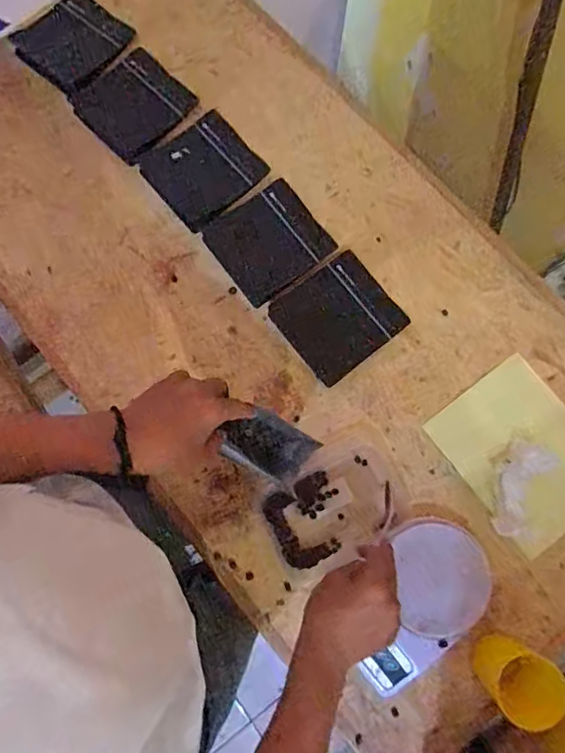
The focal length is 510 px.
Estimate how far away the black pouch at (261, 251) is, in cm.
72.0
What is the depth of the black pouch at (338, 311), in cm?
69.1
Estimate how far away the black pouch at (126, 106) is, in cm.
77.1
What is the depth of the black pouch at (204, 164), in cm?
73.9
